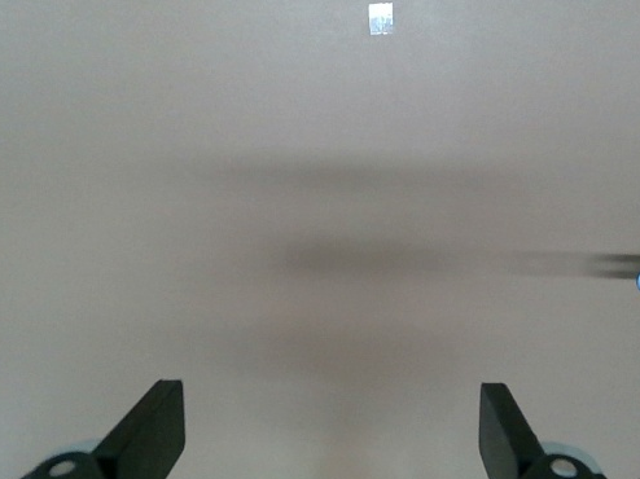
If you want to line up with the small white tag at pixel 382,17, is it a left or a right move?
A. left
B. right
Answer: B. right
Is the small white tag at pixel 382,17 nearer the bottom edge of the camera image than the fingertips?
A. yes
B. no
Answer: B. no
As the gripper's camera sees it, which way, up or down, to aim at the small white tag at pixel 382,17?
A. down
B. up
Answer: B. up
